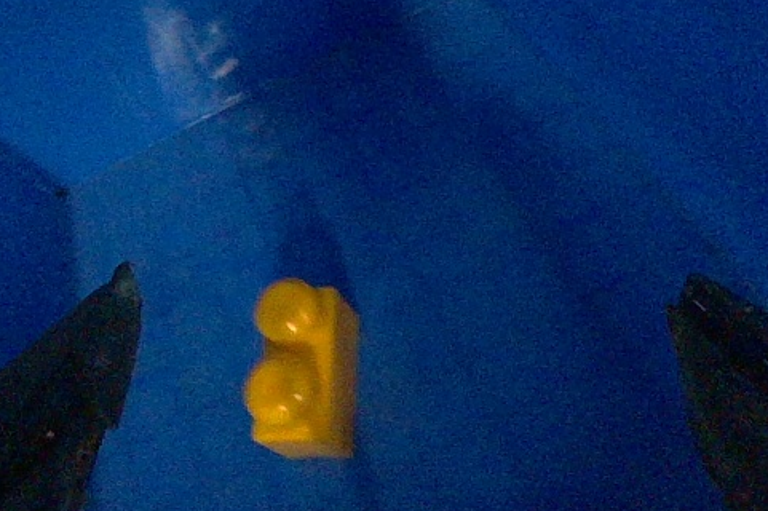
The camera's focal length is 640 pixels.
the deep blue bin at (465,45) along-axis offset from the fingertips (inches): 12
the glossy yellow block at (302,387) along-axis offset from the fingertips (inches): 4
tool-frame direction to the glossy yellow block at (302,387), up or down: down
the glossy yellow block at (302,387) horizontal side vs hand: left
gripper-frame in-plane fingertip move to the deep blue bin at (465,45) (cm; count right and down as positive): [7, 7]
